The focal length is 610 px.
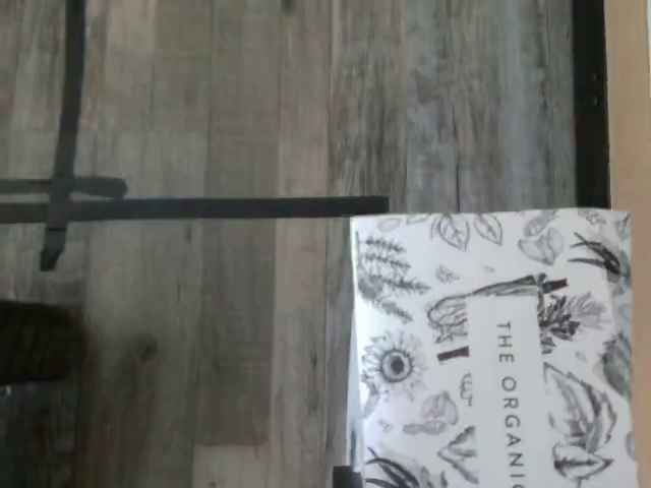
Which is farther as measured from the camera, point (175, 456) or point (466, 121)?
point (466, 121)

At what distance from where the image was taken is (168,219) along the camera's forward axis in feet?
1.829

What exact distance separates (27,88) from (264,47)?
22.5cm

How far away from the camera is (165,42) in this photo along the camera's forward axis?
22.94 inches

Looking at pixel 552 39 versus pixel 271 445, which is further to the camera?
pixel 552 39

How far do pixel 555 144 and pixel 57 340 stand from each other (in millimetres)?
448

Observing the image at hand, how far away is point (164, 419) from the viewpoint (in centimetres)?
53.1

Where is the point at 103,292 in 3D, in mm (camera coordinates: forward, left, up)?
(548, 205, -33)

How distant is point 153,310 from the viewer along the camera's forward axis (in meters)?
0.545

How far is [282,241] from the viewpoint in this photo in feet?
1.816

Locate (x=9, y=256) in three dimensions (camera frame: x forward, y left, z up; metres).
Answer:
(0.553, 0.290, -0.001)

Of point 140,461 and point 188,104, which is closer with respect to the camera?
point 140,461

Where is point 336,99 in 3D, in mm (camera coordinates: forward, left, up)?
(572, -2, 145)

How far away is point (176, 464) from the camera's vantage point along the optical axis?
0.525m

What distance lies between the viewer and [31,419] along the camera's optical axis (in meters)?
0.532

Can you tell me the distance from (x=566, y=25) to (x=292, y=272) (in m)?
0.346

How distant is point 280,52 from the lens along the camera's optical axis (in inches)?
22.82

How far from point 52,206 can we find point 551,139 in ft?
1.507

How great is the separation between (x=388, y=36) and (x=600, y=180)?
9.18 inches

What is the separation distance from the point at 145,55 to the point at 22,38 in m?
0.120

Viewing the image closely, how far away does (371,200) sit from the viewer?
1.830ft
